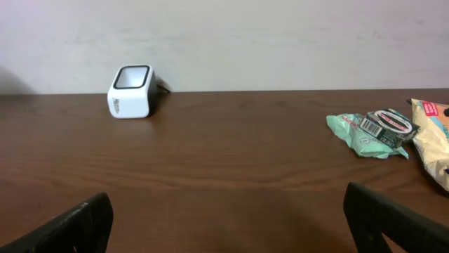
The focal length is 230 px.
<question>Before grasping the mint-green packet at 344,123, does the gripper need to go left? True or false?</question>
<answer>False</answer>
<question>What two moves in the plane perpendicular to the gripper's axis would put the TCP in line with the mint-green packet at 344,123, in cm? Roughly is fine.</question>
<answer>21 centimetres to the right, then 9 centimetres down.</answer>
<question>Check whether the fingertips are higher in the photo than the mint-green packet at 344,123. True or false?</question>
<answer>False.</answer>
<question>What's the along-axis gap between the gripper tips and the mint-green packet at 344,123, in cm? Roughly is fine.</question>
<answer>Approximately 30 centimetres.</answer>
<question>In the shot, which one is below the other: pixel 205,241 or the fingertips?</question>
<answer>Pixel 205,241.</answer>
